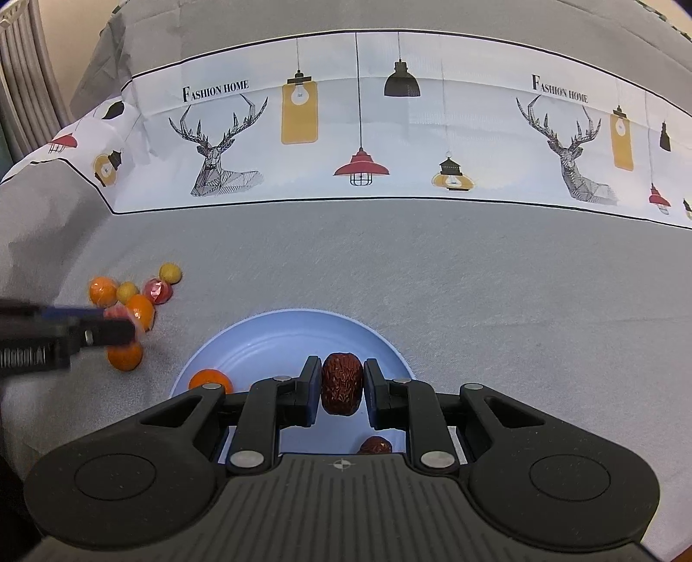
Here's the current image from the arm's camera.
Can you tell how far the spot at pixel <387, 336> is from the camera?
a: 11.2in
b: 7.3in
Answer:
a
Measure the spot at pixel <597, 304> to the spot at pixel <142, 396>, straight line.
a: 49.6in
b: 18.9in
c: 80.3in
d: 30.7in
Answer:
b
Say whether the spot at pixel <475, 112> sits closer to the lens than the spot at pixel <504, 369> does.
a: No
b: Yes
Answer:
a
What distance is there between the spot at pixel <387, 336> and the spot at pixel <135, 400>?
a: 5.1in
b: 1.4in
c: 2.7in
d: 9.7in
Answer:
d
Distance to the spot at pixel <67, 268> exceeds distance to the spot at pixel <135, 400> by how much?
a: 2.2in
b: 3.1in
c: 4.4in
Answer:
c
Estimate the camera's range to the spot at pixel <142, 396>.
a: 14.6in
b: 32.5in
c: 9.8in
d: 21.8in
Answer:
c
How far from the camera would you say the spot at pixel <597, 304> is?
a: 5.2in
b: 11.1in
Answer:
b
